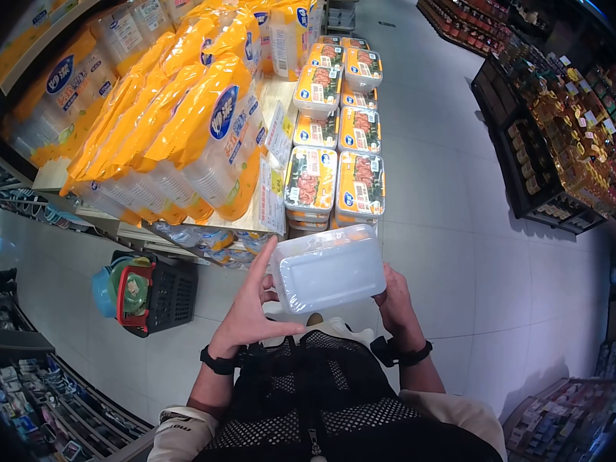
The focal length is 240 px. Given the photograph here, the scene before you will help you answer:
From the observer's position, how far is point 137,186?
0.368m

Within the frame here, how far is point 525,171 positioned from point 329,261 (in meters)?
2.366

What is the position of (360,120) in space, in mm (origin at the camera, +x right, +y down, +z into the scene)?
(151, -320, 621)

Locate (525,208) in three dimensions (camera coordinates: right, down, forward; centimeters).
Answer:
(201.2, -20.5, 148.5)

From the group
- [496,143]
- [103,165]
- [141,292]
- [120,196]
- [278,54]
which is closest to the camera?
[103,165]

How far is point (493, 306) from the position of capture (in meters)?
1.543

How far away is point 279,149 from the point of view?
1.751 ft

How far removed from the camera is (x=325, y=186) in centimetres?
55.4

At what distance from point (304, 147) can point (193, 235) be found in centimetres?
45.3

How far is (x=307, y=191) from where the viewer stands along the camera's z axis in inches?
21.56

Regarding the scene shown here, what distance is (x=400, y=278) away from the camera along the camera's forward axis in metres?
0.364

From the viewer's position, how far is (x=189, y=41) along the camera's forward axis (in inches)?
15.37

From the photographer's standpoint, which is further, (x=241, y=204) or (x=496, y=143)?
(x=496, y=143)

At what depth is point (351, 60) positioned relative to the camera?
59.8 centimetres

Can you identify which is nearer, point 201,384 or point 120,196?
point 201,384

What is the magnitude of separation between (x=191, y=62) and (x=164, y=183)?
0.272 meters

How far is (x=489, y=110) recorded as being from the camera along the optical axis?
1.879 m

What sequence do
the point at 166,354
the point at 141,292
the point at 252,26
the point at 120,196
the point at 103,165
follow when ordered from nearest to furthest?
the point at 103,165
the point at 120,196
the point at 252,26
the point at 141,292
the point at 166,354

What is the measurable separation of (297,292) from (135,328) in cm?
96.3

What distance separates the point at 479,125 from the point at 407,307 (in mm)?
2599

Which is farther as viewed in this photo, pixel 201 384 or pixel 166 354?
pixel 166 354

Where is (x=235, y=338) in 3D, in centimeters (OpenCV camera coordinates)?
(-10.2, 15.0, 29.5)

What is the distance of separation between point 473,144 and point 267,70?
6.920 ft
